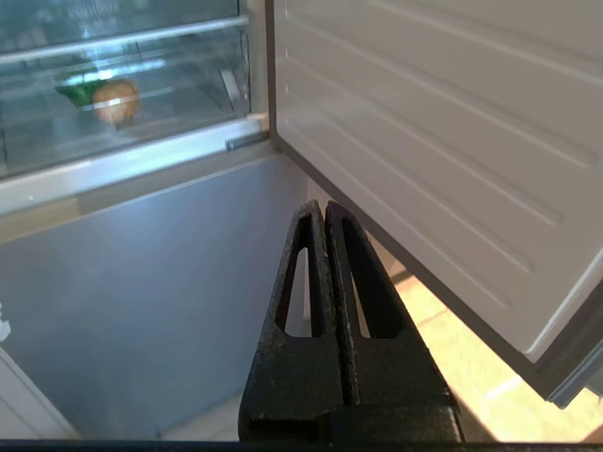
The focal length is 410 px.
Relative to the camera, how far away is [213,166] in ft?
2.313

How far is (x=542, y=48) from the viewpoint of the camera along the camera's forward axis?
0.912 ft

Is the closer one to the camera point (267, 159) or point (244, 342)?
point (267, 159)

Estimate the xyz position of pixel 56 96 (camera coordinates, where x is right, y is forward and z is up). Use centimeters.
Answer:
(-35.3, 56.6, 18.7)

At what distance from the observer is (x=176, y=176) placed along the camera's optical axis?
26.90 inches

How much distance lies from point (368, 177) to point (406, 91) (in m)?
0.129

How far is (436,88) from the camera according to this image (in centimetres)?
36.2

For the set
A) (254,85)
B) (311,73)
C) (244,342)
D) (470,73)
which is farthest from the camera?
(244,342)

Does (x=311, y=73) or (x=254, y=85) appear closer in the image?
(x=311, y=73)

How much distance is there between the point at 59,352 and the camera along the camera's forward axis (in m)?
0.726

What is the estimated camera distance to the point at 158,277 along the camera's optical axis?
0.749 metres

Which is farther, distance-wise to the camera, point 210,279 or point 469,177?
point 210,279

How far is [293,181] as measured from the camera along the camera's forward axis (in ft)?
2.611

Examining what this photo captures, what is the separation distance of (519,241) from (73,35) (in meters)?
0.603

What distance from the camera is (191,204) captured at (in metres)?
0.698

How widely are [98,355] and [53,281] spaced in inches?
8.61

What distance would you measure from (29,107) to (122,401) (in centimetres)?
66.4

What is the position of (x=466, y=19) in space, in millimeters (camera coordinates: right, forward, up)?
(127, 314, 159)

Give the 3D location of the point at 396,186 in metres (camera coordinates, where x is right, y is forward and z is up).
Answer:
(0.106, 0.456, 0.045)

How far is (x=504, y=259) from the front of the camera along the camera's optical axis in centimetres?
36.6

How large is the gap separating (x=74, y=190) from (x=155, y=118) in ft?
0.573

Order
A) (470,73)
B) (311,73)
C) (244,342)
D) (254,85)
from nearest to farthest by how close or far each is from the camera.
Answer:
(470,73)
(311,73)
(254,85)
(244,342)

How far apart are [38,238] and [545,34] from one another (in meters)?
0.655
